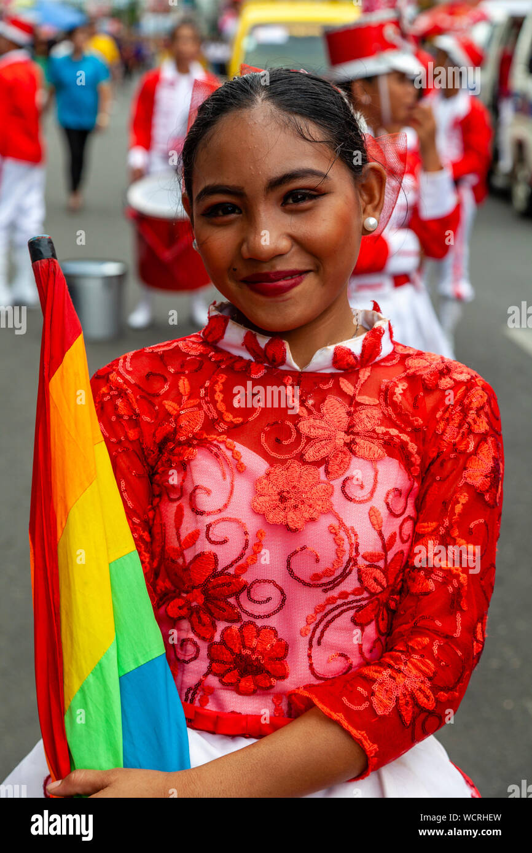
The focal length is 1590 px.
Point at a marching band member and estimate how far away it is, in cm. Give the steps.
Location: (422, 186)
Opposite edges: (376, 12), (420, 347)
Size in the image = √((420 - 376)² + (347 - 12)²) = 338 px
Physical size ≈ 90.6 cm
Distance from the camera = focal length × physical size / size in the image = 1590 × 90.6 / 338 = 426.2 cm
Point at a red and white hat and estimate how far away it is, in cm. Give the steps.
Location: (370, 48)
Opposite edges: (328, 51), (411, 45)
Size in the image = √((411 - 328)² + (51 - 45)²) = 83 px
Physical size ≈ 23.3 cm
Distance from the camera = focal length × physical size / size in the image = 1590 × 23.3 / 83 = 446.3 cm
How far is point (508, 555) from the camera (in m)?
4.691
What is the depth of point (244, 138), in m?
2.587
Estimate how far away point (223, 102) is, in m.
2.636
